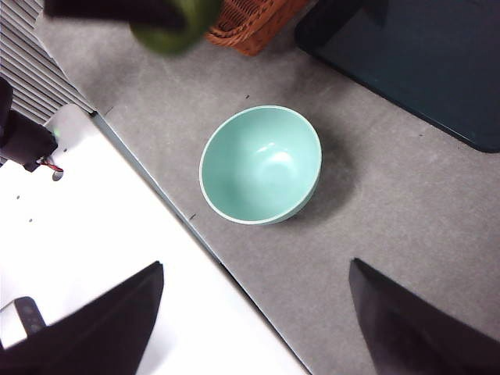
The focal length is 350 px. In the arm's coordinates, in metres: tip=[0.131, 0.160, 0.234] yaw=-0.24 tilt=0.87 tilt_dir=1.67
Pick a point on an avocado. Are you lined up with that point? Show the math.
Avocado: pixel (173, 30)
Spot straight below the gripper: (346, 318)
Offset right in the image ≈ -0.056 m
Offset up in the image ≈ 0.144 m
Image right, in the arm's axes = (cos(yaw), sin(yaw)) = (cos(-0.24), sin(-0.24)) = (0.971, -0.238)
Image up, in the arm's axes = (-sin(yaw), cos(yaw)) = (0.238, 0.971)
Move = offset right × image right + offset up × image up = -0.056 × (0.971, -0.238) + 0.144 × (0.238, 0.971) = (-0.020, 0.153) m
Target = tip + move = (0.131, 0.160) + (-0.020, 0.153) = (0.111, 0.313) m
Distance to move = √((-0.020)² + 0.153²) = 0.154 m
Lined up (within 0.02 m)? 0.154 ≥ 0.02, so no
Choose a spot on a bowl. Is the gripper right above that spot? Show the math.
Bowl: pixel (261, 165)
Spot straight below the gripper: (346, 318)
Offset right in the image ≈ -0.072 m
Offset up in the image ≈ 0.154 m
Image right, in the arm's axes = (cos(yaw), sin(yaw)) = (cos(-0.24), sin(-0.24)) = (0.971, -0.238)
Image up, in the arm's axes = (-sin(yaw), cos(yaw)) = (0.238, 0.971)
Move = offset right × image right + offset up × image up = -0.072 × (0.971, -0.238) + 0.154 × (0.238, 0.971) = (-0.033, 0.167) m
Target = tip + move = (0.131, 0.160) + (-0.033, 0.167) = (0.098, 0.327) m
Distance to move = √((-0.033)² + 0.167²) = 0.170 m
Lined up (within 0.02 m)? 0.170 ≥ 0.02, so no
